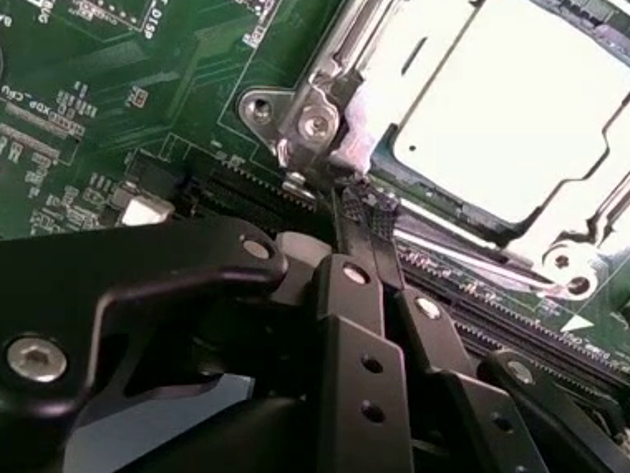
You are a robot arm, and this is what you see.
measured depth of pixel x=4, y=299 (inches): 3
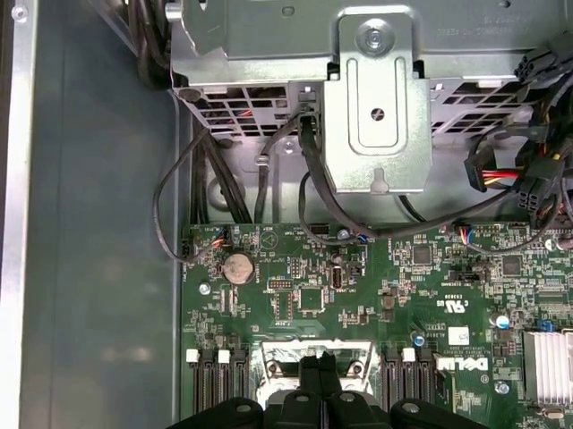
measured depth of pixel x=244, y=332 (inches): 9
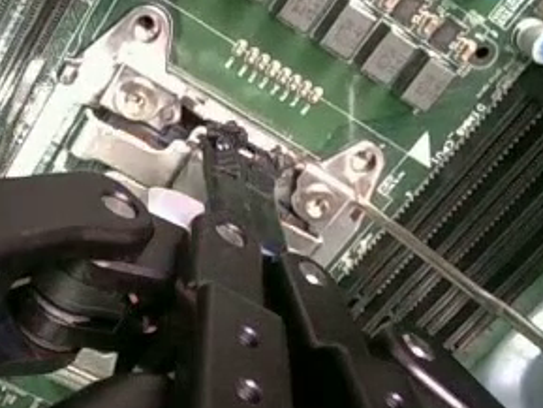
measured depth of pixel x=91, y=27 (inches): 6
